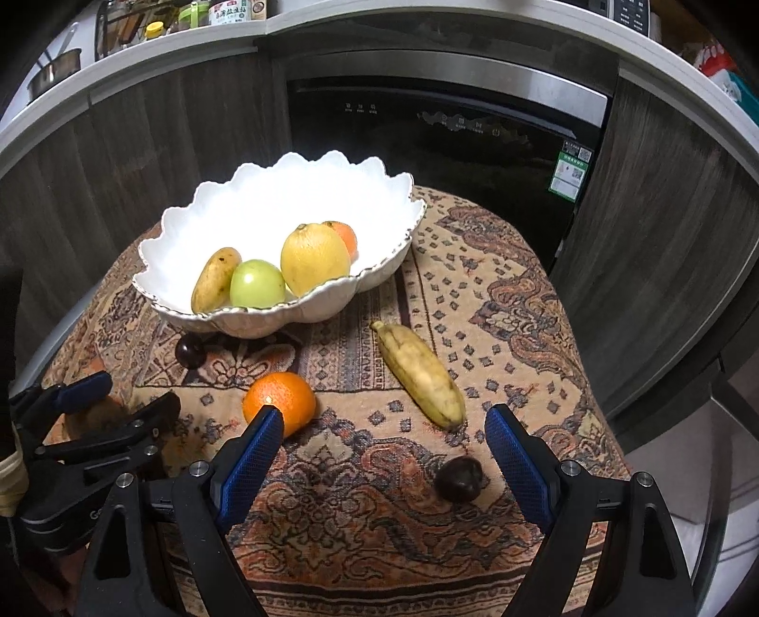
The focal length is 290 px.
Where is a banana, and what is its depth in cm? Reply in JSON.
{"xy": [407, 354], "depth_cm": 19.2}
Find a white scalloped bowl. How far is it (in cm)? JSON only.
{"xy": [249, 213], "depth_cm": 32.1}
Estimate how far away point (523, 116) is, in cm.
29.4
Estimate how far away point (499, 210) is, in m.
0.422
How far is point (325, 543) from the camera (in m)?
0.132
